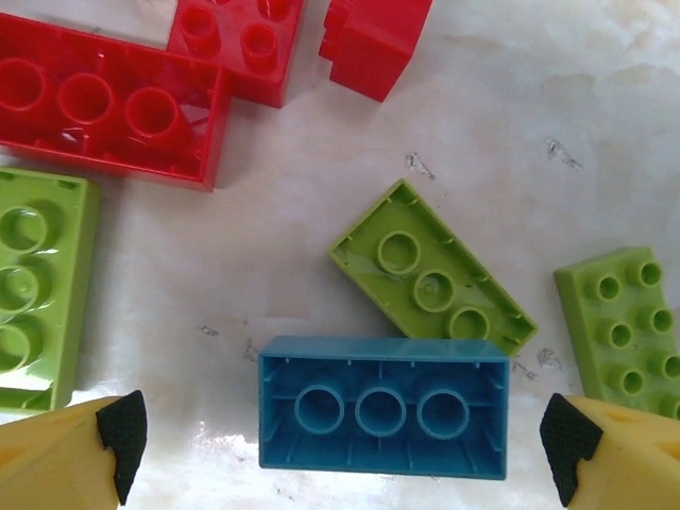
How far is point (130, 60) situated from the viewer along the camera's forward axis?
10.7 centimetres

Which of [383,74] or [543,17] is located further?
[543,17]

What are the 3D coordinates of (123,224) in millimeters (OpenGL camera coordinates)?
(-65, 11, -125)

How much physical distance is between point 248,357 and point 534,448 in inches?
4.10

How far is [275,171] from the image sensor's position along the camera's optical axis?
0.433 ft

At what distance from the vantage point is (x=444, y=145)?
0.140 m

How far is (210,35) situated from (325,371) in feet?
0.306

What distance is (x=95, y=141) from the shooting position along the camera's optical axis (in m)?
0.107

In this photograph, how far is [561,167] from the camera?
146 mm

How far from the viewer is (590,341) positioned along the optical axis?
13.7cm

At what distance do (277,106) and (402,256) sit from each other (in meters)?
0.061

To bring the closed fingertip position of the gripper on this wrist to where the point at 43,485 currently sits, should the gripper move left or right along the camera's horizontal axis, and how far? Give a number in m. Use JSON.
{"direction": "left", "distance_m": 0.047}

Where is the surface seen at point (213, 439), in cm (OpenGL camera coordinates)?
(-3.9, -5.6, -12.9)

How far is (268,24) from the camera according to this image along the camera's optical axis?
0.111m

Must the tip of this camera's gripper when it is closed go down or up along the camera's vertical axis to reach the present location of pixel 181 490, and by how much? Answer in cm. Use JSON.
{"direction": "down", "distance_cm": 3.6}

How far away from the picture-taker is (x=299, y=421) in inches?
4.19

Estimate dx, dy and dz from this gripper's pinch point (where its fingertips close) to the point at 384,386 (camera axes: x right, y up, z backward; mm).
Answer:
(11, 3, -13)

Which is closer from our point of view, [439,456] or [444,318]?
[439,456]

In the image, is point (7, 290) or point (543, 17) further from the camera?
point (543, 17)

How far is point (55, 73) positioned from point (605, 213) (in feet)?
0.580

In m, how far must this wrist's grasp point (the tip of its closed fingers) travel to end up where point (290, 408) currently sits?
0.028

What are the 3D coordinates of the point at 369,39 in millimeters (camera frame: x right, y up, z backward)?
(7, 56, -105)

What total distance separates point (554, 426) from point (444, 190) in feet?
0.259

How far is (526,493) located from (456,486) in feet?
0.086

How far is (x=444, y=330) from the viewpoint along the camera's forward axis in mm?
129
